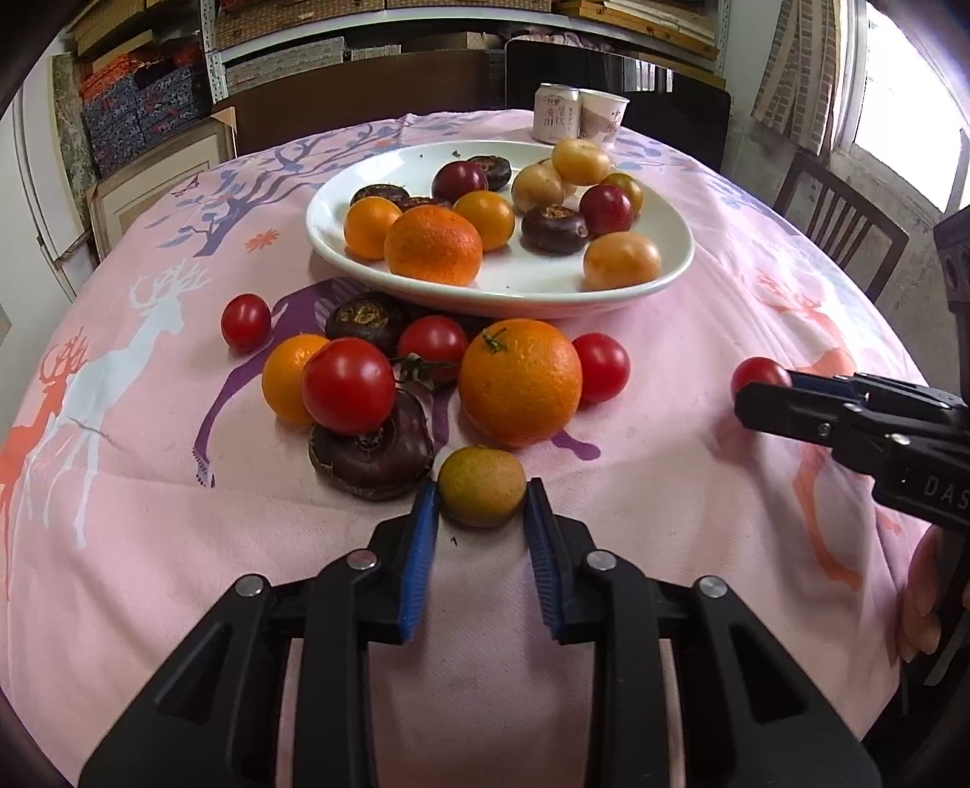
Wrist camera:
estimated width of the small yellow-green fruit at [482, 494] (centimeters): 2.8
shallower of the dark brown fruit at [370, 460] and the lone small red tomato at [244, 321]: dark brown fruit
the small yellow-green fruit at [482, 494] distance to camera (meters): 0.109
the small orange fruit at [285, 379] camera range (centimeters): 12.4
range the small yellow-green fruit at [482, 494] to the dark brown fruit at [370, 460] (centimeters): 3.8
